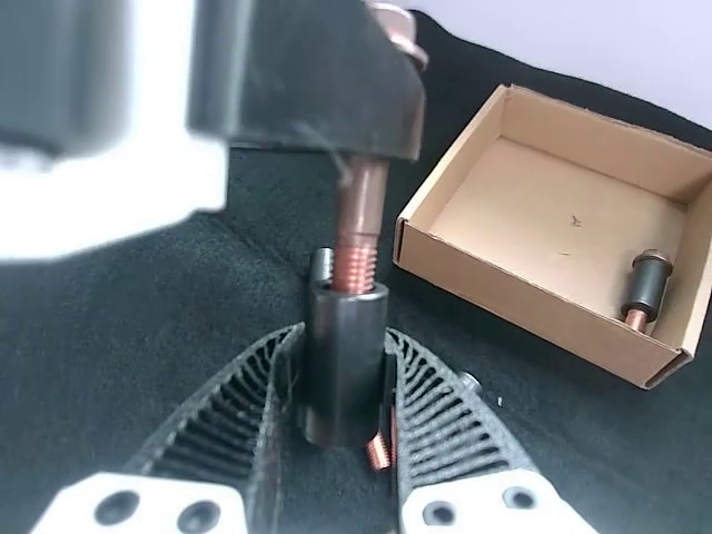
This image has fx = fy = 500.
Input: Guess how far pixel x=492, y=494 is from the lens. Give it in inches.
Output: 3.0
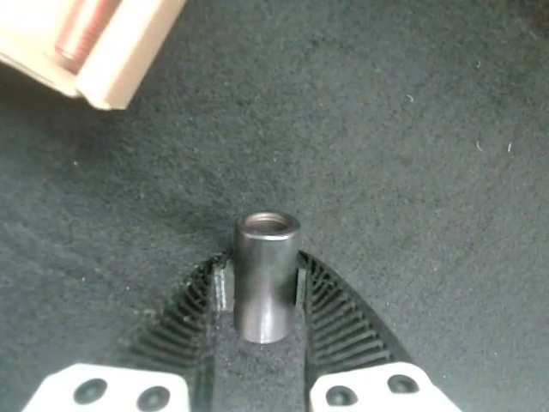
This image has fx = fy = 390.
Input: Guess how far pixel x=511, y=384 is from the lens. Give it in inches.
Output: 7.4
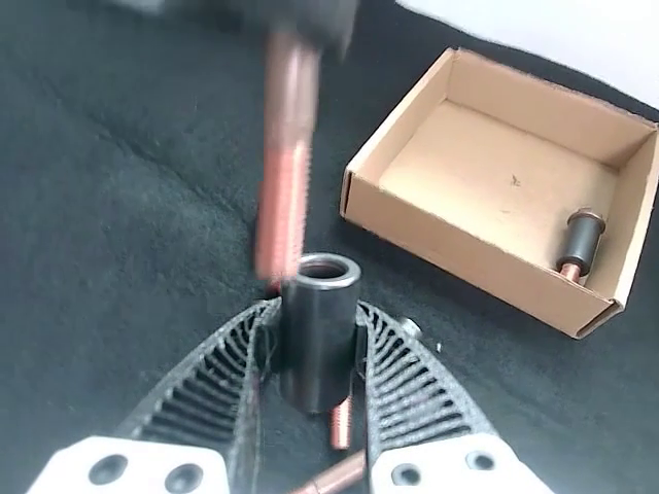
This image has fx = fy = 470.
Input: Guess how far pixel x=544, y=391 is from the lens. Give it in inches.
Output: 9.5
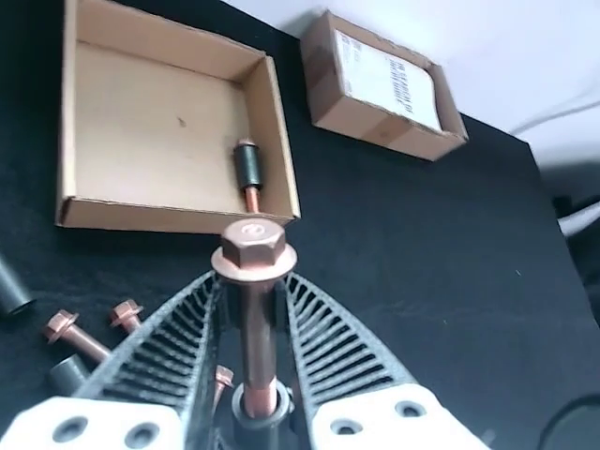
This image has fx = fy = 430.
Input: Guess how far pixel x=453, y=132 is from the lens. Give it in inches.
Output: 18.9
